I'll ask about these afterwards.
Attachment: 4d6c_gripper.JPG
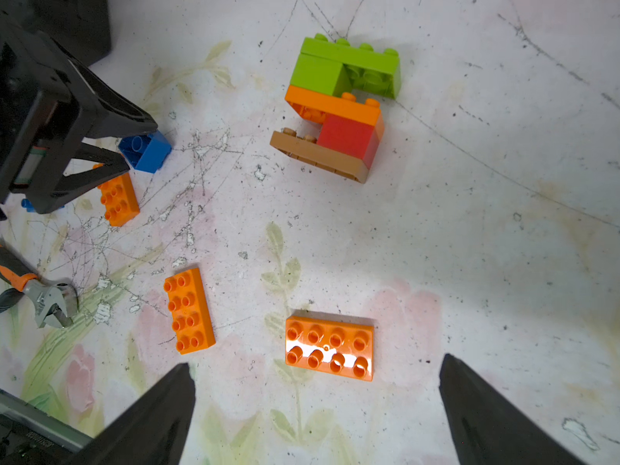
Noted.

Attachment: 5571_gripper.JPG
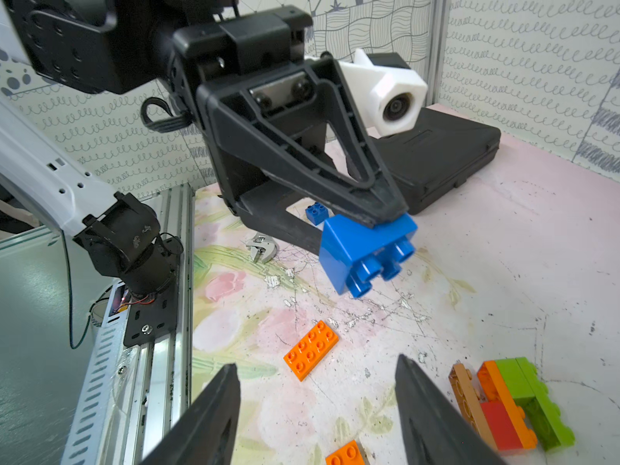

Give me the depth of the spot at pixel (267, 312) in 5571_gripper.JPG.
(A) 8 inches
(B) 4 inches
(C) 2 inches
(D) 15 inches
D
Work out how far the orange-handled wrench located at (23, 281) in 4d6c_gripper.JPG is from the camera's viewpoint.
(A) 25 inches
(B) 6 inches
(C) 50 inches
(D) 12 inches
D
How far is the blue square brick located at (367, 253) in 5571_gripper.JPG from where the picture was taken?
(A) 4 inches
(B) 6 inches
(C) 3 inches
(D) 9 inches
A
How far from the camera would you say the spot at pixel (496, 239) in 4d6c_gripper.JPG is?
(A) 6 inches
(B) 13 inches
A
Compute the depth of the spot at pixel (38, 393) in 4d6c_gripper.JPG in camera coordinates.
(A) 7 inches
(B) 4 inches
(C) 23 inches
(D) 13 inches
D
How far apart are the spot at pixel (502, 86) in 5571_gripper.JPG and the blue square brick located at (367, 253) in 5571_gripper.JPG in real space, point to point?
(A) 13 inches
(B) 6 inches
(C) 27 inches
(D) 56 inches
C
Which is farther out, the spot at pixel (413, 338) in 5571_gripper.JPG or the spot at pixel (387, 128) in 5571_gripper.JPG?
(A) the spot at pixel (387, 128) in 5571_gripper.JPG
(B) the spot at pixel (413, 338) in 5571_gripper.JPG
B
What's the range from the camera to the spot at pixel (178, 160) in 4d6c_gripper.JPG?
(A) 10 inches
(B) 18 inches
A
